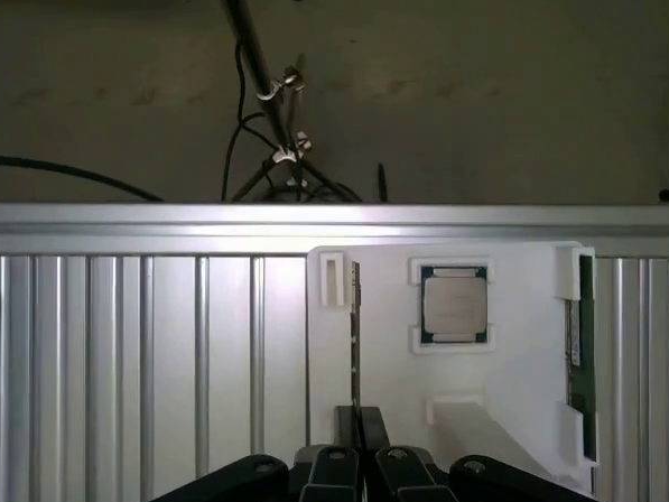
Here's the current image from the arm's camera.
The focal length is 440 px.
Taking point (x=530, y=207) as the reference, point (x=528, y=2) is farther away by 89.9 cm.
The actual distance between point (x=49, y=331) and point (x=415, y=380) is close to 26.1 cm.
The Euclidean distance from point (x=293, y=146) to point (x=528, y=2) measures 90.4 cm.
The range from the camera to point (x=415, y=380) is 30.7 cm.
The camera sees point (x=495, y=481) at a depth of 9.4 cm.
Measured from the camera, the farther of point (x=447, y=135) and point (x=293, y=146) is point (x=447, y=135).
